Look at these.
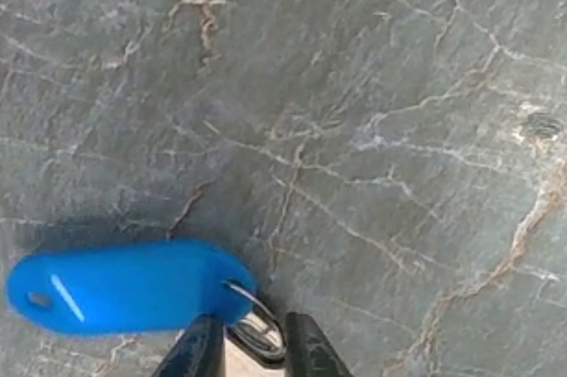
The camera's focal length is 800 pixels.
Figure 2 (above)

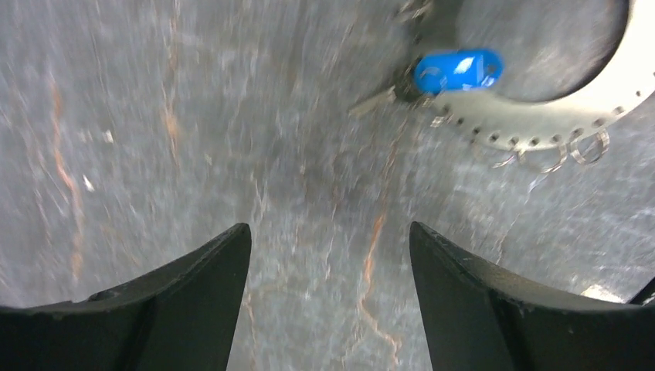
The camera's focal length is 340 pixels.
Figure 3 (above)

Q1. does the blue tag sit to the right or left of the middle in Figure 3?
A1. right

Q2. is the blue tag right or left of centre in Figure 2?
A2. left

